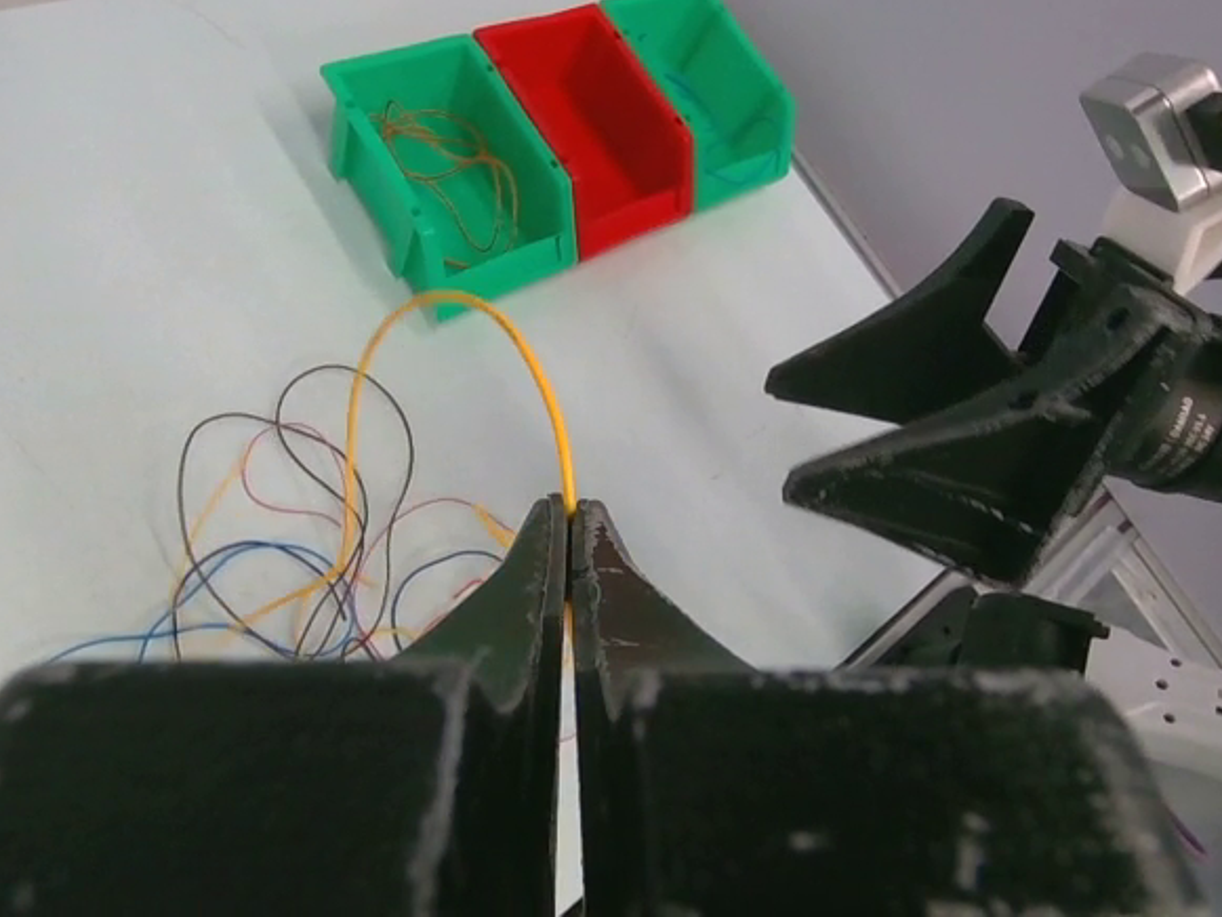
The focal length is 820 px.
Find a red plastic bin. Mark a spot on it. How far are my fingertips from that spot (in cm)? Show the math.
Where the fingertips would meet: at (569, 516), depth: about 14.9 cm
Red plastic bin: at (579, 80), depth: about 69.5 cm
Forward = object depth - fingertip depth = 69.5 - 14.9 = 54.6 cm
Right of the fingertips: about 0.2 cm
Down from the fingertips: about -30.4 cm
Total distance = sqrt(forward^2 + right^2 + down^2) = sqrt(54.6^2 + 0.2^2 + (-30.4)^2) = 62.5 cm
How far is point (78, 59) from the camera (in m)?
0.575
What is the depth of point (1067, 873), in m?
0.030
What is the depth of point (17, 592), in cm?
44.5
